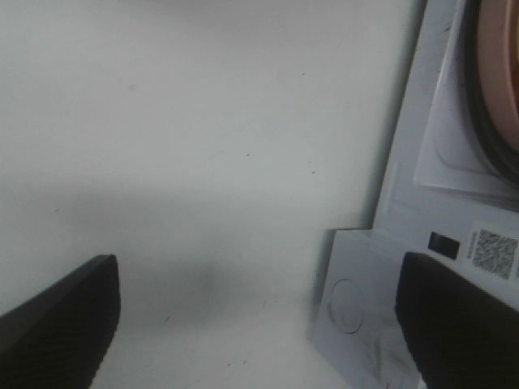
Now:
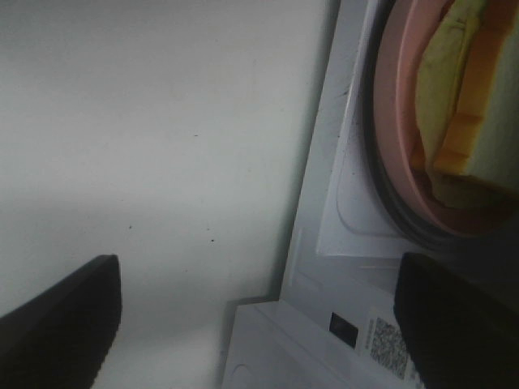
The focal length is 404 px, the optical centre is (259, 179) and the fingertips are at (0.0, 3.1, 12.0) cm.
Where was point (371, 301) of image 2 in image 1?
[474, 216]
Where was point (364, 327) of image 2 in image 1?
[466, 239]
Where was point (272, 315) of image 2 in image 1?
[370, 239]
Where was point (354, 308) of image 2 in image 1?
[456, 225]
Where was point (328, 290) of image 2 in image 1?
[427, 213]
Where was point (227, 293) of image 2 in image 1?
[324, 223]
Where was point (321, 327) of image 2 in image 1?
[420, 246]
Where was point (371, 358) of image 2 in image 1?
[474, 266]
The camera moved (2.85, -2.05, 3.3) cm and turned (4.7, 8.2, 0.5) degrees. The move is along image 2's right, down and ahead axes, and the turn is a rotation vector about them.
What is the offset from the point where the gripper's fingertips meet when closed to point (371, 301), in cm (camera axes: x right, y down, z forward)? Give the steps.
Match in image 1: (474, 216)
Lens distortion: small
Corrected for the turn = (474, 216) rotated by (-4.7, -8.2, -0.5) degrees = (407, 245)
Disparity in y = 245 - 301 = -56 px
Pixels from centre = 245 - 179 = 66 px
Depth = (focal length × move down - pixels from centre × move ahead) / disparity = (404 × (-2.05) - 66 × 3.3) / (-56) = (-828.2 - 217.8) / (-56) = -1046 / (-56) = 18.7 cm
Right of the camera = (x - centre x) × depth / focal length = (371 - 259) × 18.7 / 404 = 5.2 cm
Down from the camera = (y - centre y) × depth / focal length = (301 - 179) × 18.7 / 404 = 5.6 cm
From the fingertips = (right, down, depth) - fingertips = (5.2, 5.6, 18.7) - (0.0, 3.1, 12.0) = (5.2, 2.5, 6.7) cm
Between the fingers? no
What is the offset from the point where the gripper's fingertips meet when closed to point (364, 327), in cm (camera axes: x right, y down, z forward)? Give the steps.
Match in image 1: (466, 239)
Lens distortion: small
Corrected for the turn = (466, 239) rotated by (-4.7, -8.2, -0.5) degrees = (401, 267)
Disparity in y = 267 - 327 = -60 px
Pixels from centre = 267 - 179 = 88 px
Depth = (focal length × move down - pixels from centre × move ahead) / disparity = (404 × (-2.05) - 88 × 3.3) / (-60) = (-828.2 - 290.4) / (-60) = -1118.6 / (-60) = 18.6 cm
Right of the camera = (x - centre x) × depth / focal length = (364 - 259) × 18.6 / 404 = 4.8 cm
Down from the camera = (y - centre y) × depth / focal length = (327 - 179) × 18.6 / 404 = 6.8 cm
From the fingertips = (right, down, depth) - fingertips = (4.8, 6.8, 18.6) - (0.0, 3.1, 12.0) = (4.8, 3.7, 6.6) cm
Between the fingers? no
